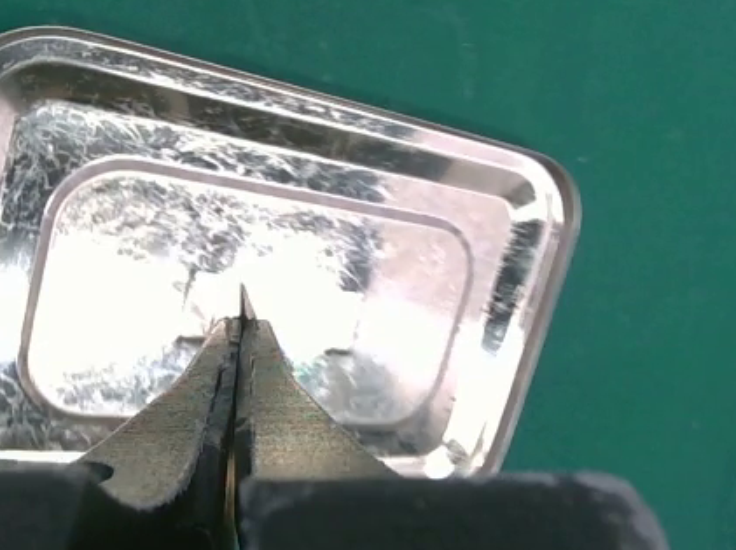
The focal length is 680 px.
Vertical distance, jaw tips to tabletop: 9.1 cm
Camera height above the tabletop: 22.1 cm
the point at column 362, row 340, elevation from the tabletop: 0.0 cm
